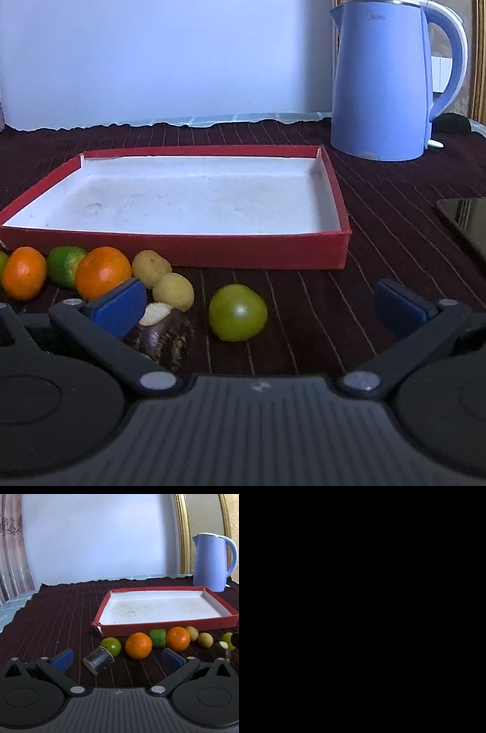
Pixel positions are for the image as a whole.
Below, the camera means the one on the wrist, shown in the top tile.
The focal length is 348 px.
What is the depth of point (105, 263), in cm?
21.6
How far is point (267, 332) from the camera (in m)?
0.197
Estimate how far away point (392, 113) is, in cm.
44.0
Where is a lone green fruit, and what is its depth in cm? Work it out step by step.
Location: (237, 312)
Endpoints: (208, 312), (267, 312)
Apparent size = 267 - 208 = 59 px
Actual size ≈ 3.4 cm
Distance from the camera = focal length × actual size / apparent size = 348 × 3.4 / 59 = 20.1 cm
